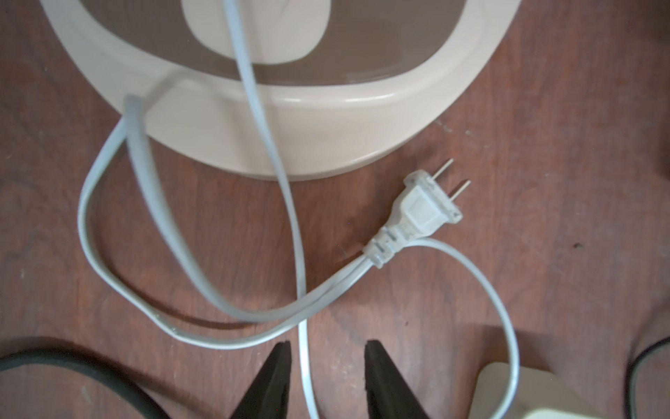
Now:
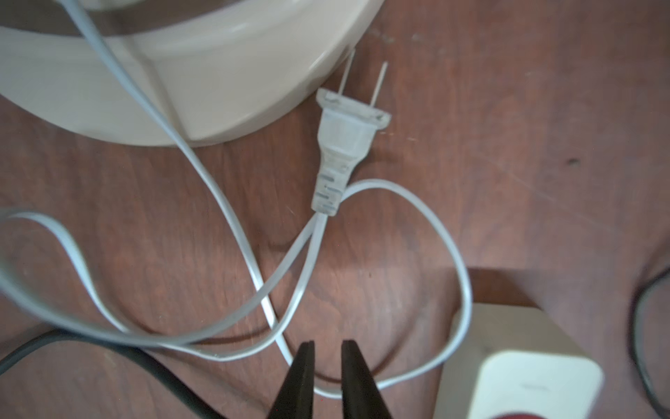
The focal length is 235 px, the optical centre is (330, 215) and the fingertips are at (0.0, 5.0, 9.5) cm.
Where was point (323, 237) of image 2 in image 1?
[362, 276]
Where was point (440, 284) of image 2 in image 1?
[469, 339]
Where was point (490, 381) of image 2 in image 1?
out of view
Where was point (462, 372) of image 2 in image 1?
out of view
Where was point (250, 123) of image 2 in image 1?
[333, 169]
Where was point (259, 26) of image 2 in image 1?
[367, 103]
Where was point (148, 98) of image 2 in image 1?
[271, 138]
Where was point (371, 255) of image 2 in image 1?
[411, 304]
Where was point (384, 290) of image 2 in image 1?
[417, 340]
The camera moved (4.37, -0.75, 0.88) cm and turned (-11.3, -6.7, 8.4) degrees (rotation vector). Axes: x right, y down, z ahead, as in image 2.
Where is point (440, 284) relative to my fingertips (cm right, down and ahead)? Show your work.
In image 1: (469, 339)
Lens distortion: small
Corrected for the turn = (469, 339) rotated by (11.3, 6.7, -8.4) degrees = (511, 269)
Disparity in x = 511 − 440 = 71 px
Pixels from centre = 511 − 330 = 181 px
Depth = (focal length × move right − pixels from centre × move ahead) / disparity = (235 × 4.37 − 181 × 0.88) / 71 = (1026.95 − 159.28) / 71 = 867.67 / 71 = 12.2 cm
Right of the camera ≈ 5.8 cm
Down from the camera ≈ 3.4 cm
Offset = (right, down, depth) − fingertips = (5.8, 3.4, 12.2) − (0.0, 5.0, 9.5) = (5.8, -1.6, 2.7) cm
Between the fingers? no
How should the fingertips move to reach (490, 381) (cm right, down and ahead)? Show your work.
In image 1: out of view, so can't triangulate
Depth ≈ 9.9 cm
Right of the camera ≈ 6.8 cm
Down from the camera ≈ 6.6 cm
Offset = (right, down, depth) − fingertips = (6.8, 6.6, 9.9) − (0.0, 5.0, 9.5) = (6.8, 1.6, 0.4) cm
Between the fingers? no
